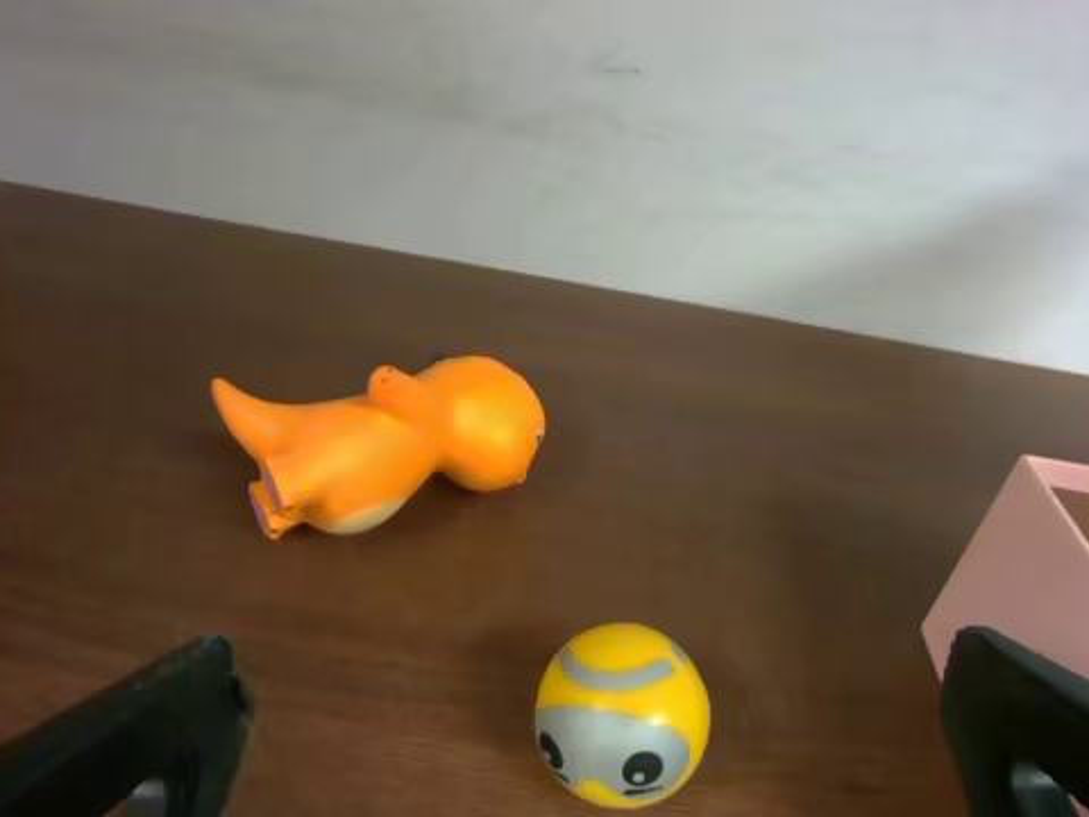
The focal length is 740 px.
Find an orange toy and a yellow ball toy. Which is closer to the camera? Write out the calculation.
Orange toy: pixel (350, 452), depth ~ 30.6 cm
Yellow ball toy: pixel (622, 711), depth ~ 22.5 cm
Comparison: 22.5 < 30.6
Closer: yellow ball toy
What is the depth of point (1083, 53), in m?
0.511
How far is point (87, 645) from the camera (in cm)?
26.9
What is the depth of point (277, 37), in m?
0.553
